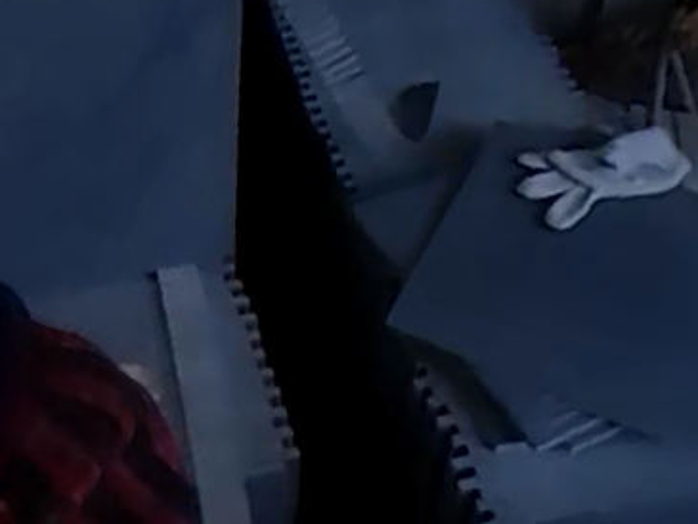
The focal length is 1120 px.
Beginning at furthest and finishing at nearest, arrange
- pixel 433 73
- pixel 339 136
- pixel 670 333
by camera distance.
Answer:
pixel 433 73 → pixel 339 136 → pixel 670 333

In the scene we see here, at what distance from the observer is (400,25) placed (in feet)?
4.498

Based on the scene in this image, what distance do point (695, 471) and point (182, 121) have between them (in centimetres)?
51.1

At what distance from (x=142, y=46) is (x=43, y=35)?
0.100 m

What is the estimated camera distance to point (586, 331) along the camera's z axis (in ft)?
3.520

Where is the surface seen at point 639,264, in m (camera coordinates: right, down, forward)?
(0.272, 0.003, 1.065)

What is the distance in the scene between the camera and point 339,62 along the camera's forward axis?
98.1 cm

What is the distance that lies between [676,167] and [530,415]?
12.10 inches

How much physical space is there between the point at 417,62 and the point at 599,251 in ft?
1.307

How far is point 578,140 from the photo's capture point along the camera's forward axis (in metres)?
1.152

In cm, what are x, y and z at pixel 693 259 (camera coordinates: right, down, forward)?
(31.6, -0.2, 105.1)

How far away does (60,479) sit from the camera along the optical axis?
30.0cm

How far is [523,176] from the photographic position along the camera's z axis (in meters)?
1.127

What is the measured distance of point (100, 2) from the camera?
935mm

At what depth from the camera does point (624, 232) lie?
3.548 ft

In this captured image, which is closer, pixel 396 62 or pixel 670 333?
pixel 670 333

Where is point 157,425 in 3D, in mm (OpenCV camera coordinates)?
(-61, 52, 355)

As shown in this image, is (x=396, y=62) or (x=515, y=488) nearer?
(x=515, y=488)

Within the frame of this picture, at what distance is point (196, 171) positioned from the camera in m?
0.965

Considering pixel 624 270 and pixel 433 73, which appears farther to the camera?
pixel 433 73

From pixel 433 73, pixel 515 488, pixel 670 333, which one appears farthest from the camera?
pixel 433 73

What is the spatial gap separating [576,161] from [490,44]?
265 mm

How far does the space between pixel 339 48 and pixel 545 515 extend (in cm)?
42.9
